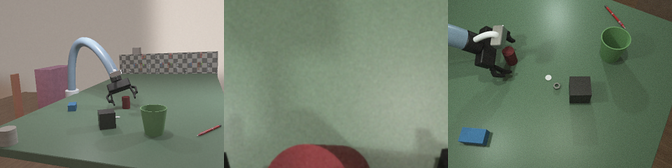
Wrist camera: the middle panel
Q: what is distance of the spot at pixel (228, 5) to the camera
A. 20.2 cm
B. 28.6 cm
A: A
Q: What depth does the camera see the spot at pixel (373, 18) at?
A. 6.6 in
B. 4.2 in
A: A
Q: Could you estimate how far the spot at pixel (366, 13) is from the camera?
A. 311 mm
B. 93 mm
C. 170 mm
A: C
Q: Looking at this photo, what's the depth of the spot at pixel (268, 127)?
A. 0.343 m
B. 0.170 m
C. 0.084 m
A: B
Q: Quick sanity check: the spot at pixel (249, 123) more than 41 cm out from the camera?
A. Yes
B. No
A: B
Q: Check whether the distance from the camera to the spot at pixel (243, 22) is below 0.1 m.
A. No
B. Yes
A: A
